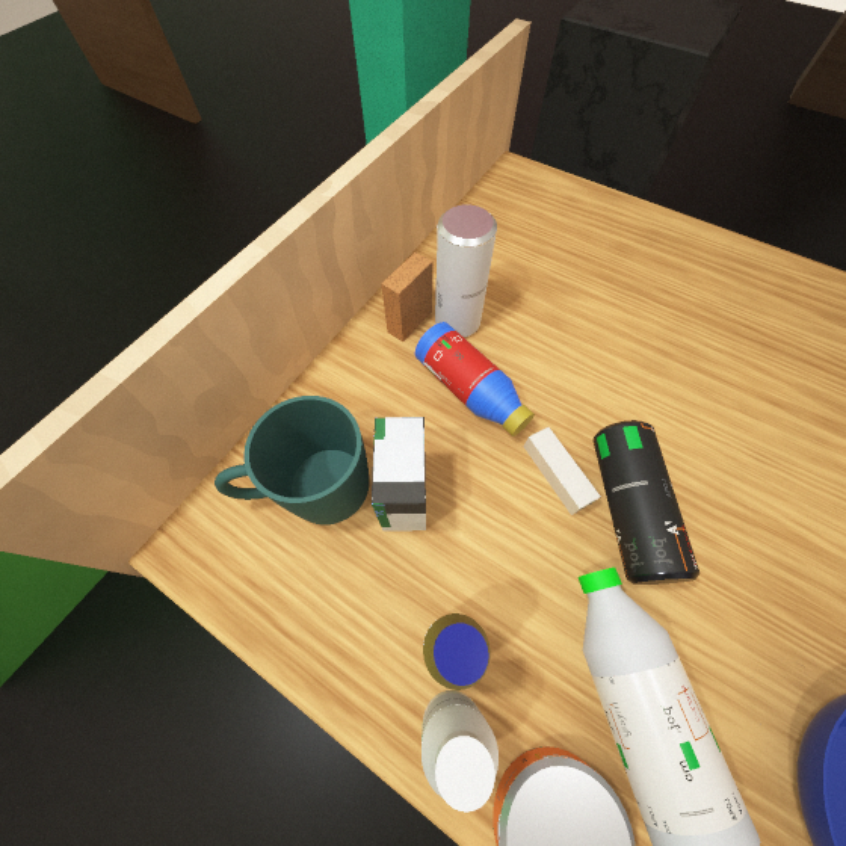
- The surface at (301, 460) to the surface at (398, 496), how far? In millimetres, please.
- 145 millimeters.
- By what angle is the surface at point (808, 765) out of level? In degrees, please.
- 79°.
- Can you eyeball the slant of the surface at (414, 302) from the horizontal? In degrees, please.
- 90°.
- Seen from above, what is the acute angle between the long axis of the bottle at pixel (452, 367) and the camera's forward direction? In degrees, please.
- 40°.
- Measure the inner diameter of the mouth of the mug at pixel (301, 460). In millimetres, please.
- 81 millimeters.
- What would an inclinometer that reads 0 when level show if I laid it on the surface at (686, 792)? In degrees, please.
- 20°.
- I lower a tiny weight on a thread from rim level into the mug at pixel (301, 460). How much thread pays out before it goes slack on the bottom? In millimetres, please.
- 91 millimeters.
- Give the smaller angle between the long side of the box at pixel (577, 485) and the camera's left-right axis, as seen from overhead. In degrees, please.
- 62°.
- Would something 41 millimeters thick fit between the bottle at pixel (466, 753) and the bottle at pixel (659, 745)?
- Yes.
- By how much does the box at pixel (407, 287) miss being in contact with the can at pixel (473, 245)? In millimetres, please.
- 7 millimeters.
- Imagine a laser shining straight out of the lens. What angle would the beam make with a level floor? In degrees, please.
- 63°.
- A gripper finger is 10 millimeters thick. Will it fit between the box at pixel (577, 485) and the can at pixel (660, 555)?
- No.
